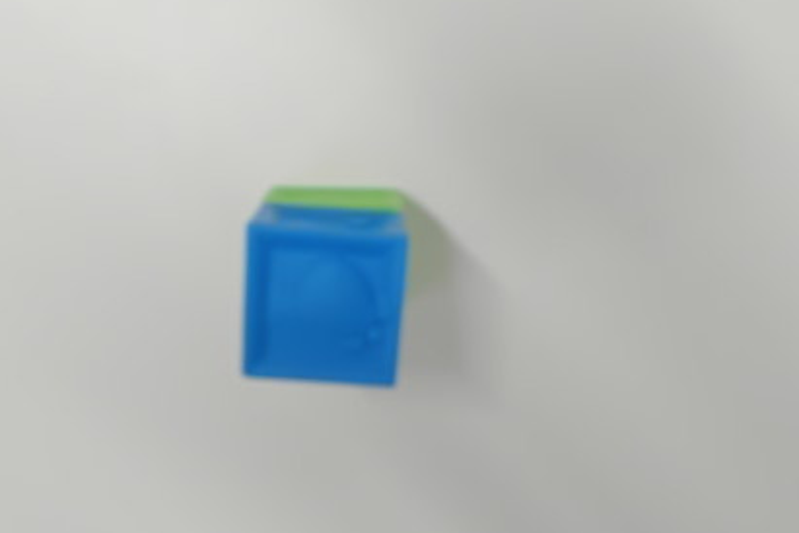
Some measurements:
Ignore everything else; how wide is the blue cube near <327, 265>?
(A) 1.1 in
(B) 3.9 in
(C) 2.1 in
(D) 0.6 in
C
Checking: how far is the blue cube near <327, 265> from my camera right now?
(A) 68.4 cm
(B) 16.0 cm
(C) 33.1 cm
C
